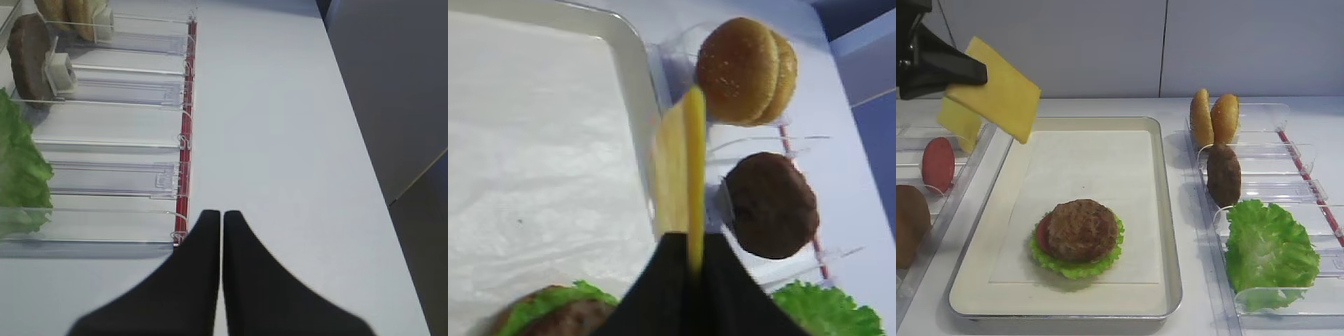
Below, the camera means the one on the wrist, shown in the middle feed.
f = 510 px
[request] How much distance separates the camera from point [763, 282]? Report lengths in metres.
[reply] 0.473 metres
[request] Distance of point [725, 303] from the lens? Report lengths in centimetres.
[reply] 8.5 centimetres
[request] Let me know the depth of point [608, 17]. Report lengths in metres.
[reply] 0.418 metres
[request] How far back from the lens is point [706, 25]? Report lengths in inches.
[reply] 21.3 inches
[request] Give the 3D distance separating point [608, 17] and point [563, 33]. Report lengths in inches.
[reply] 1.6 inches
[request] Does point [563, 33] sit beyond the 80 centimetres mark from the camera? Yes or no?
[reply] no
